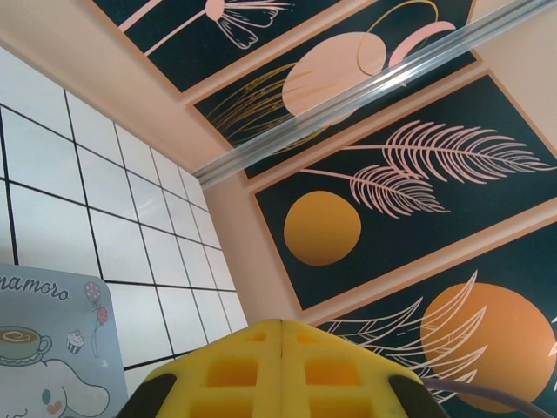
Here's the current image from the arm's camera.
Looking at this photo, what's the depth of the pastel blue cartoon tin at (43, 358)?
0.210 m

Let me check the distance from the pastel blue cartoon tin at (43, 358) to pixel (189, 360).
0.198 m

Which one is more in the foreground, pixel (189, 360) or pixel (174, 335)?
pixel (189, 360)

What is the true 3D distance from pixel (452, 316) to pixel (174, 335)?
0.531 m

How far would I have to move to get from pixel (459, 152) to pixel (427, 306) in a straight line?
0.338 m

